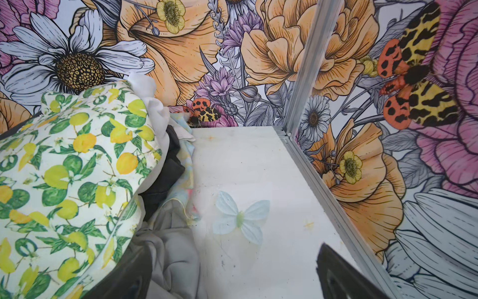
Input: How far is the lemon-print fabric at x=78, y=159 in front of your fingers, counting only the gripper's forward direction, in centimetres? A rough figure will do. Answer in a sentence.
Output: Depth-wise, along the approach, the lemon-print fabric at x=78, y=159 lies in front of the fingers by 10 centimetres.
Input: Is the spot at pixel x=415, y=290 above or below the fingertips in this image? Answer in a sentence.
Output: The spot at pixel x=415, y=290 appears below the fingertips in the image.
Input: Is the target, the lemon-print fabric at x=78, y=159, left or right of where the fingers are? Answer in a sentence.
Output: To reach the lemon-print fabric at x=78, y=159, the hand has to go left.
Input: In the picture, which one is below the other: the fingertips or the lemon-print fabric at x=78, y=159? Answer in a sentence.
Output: The fingertips appear below the lemon-print fabric at x=78, y=159 in the picture.
